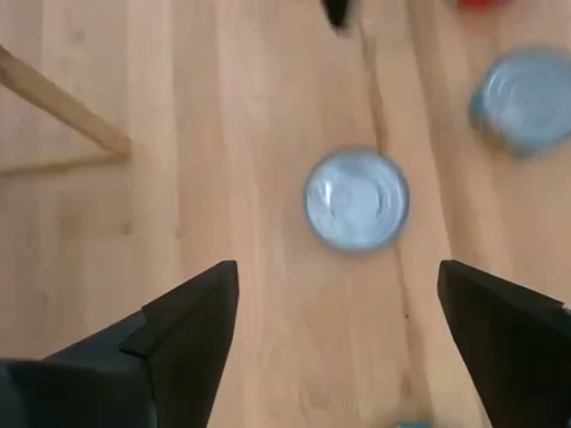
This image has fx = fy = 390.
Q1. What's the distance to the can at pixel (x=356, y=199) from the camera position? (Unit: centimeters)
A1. 31.2 centimeters.

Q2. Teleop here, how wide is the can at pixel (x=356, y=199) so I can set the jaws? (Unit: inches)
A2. 3.3 inches.

